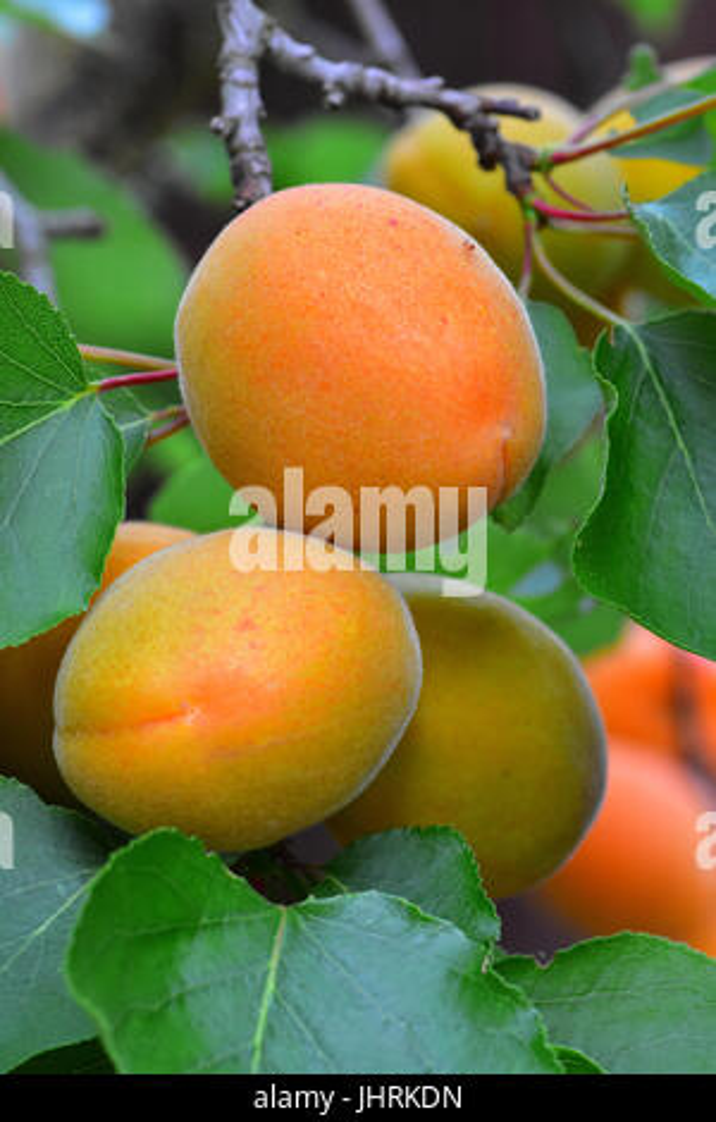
As the crow flies, the green leaf seen at column 282, row 979 to the apricot seen at column 237, row 691 is 0.038 m.
Taking depth into account, the apricot stem seen at column 122, row 359 and the ripe orange apricot seen at column 359, row 352 are 0.054 m apart.
Judging by eye, point column 299, row 734 is 0.295 m from the camera.
From where the picture was taken, the apricot stem seen at column 122, row 359 is about 0.344 m away.
Measured point to point, point column 199, row 953 and point column 10, row 588 are 0.062 m apart.
The camera sees the green leaf seen at column 282, row 979 at a depth of 0.280 m.
